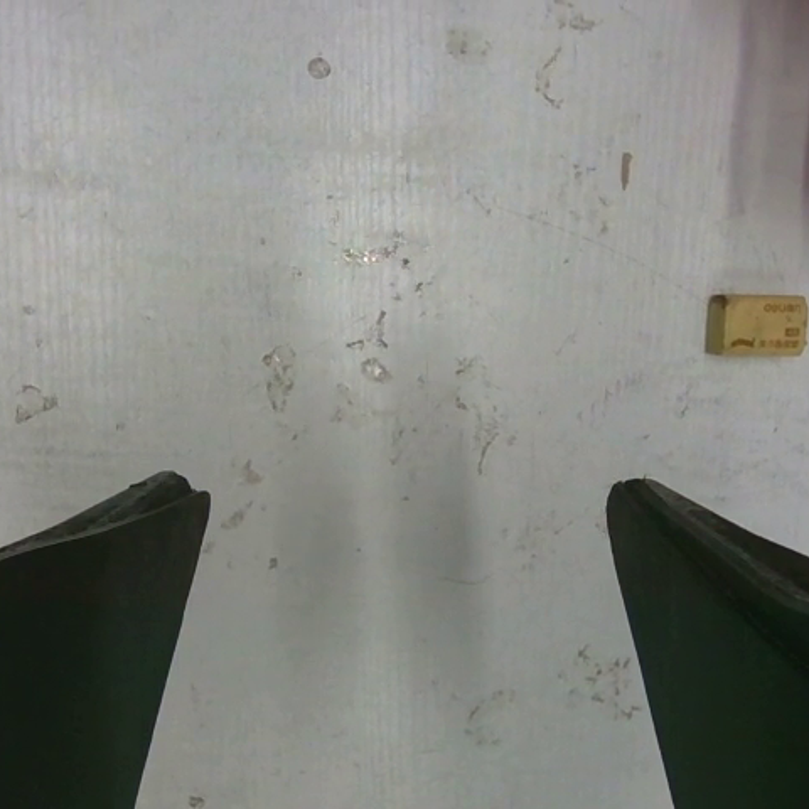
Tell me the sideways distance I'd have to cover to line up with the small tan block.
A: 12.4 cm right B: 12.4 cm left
A: 12.4 cm right
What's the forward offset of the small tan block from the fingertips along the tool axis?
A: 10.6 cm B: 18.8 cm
A: 10.6 cm
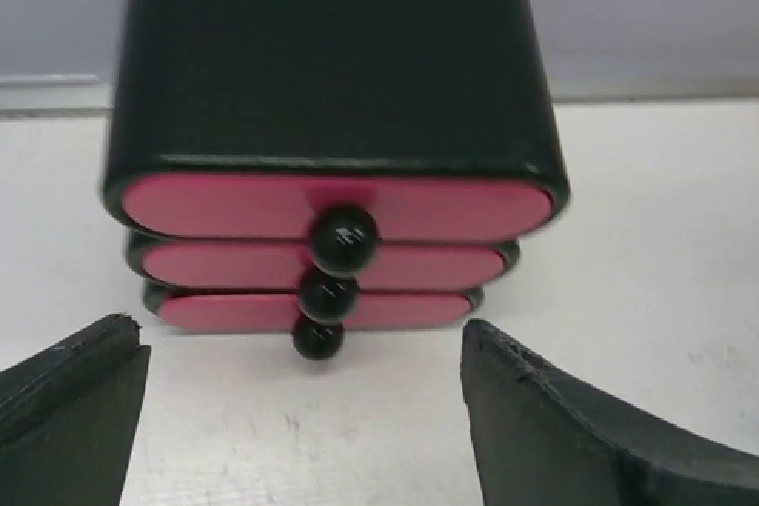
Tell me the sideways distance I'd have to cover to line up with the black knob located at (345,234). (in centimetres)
1.4 cm right.
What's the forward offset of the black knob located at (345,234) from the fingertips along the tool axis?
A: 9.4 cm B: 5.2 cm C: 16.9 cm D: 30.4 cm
A: 9.4 cm
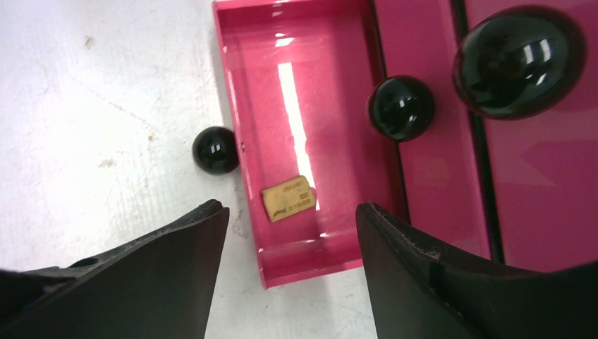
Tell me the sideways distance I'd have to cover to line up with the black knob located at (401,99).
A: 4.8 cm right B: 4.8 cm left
A: 4.8 cm right
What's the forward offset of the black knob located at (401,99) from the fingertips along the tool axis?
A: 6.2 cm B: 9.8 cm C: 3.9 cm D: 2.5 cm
D: 2.5 cm
